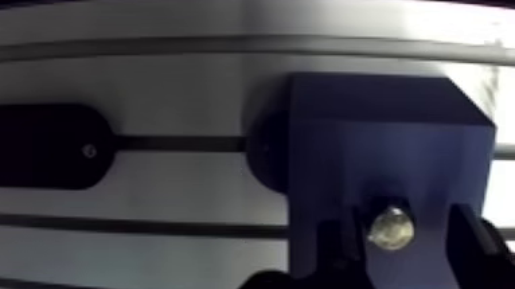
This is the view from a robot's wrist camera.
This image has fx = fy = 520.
The true width of the silver bolt at <391, 233> is 1.5 centimetres.
The depth of the silver bolt at <391, 233> is 18.0 centimetres.
